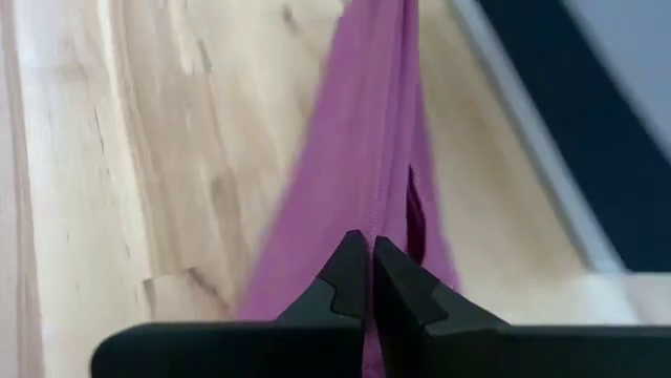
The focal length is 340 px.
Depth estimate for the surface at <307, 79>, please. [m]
0.244 meters.
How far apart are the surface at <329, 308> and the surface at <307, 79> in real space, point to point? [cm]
20.9 centimeters.
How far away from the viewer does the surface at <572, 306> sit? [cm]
24.2 centimeters.
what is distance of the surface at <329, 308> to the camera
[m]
0.061 meters.
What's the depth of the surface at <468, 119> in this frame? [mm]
272 millimeters.
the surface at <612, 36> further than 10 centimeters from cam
Yes.
